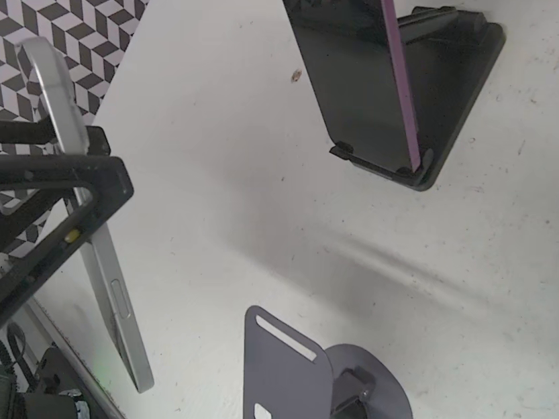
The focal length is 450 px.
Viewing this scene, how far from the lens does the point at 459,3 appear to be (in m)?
0.32

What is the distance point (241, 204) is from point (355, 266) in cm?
11.9

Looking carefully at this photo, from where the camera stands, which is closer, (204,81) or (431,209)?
(431,209)

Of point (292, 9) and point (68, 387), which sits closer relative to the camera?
point (292, 9)

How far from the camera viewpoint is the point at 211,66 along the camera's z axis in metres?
0.47

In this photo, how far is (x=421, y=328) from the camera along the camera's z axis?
273 mm

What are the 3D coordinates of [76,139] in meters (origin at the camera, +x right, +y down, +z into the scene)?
(-0.070, -0.023, 0.153)

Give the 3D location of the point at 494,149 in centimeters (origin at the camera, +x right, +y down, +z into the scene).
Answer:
(13.0, -3.4, 28.0)

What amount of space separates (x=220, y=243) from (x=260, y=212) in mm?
46

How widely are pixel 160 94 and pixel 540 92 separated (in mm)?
374

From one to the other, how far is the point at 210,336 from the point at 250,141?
0.526ft

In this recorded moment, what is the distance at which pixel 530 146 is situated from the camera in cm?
26.9

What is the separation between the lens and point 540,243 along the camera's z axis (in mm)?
251

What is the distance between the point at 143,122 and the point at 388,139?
32.7 centimetres

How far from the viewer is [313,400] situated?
0.20m

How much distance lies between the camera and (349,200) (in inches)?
12.83

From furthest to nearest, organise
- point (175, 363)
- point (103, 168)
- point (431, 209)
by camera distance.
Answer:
point (175, 363), point (431, 209), point (103, 168)

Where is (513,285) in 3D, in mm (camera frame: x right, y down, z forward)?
(127, 38, 253)

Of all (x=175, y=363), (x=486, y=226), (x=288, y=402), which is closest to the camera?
(x=288, y=402)

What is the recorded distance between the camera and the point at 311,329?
0.31 meters

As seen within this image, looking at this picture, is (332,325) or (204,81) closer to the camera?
(332,325)

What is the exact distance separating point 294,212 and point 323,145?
0.05m

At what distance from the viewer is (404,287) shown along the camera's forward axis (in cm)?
28.6
